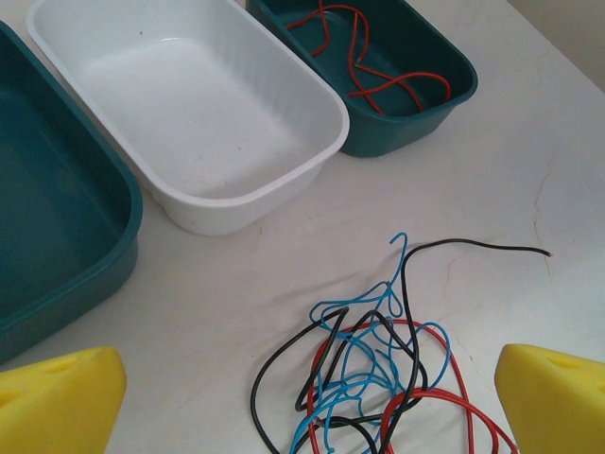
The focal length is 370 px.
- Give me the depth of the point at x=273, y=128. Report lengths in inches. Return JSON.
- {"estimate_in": 13.8}
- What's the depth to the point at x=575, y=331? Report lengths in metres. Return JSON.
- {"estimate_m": 0.313}
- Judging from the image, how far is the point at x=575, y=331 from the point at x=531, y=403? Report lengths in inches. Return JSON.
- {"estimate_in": 11.8}
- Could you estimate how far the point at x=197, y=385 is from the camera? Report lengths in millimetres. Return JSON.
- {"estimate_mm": 231}
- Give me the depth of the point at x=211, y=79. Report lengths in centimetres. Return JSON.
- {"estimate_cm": 36.4}
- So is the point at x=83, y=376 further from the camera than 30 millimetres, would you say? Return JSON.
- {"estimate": true}
